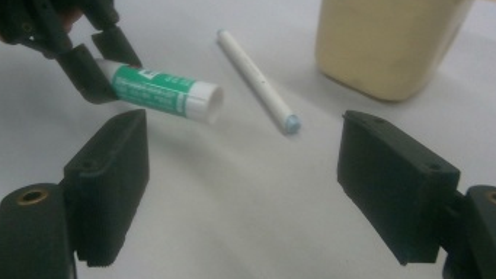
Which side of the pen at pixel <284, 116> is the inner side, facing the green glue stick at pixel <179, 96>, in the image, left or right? left
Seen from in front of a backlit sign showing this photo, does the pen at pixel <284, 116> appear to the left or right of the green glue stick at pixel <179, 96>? right
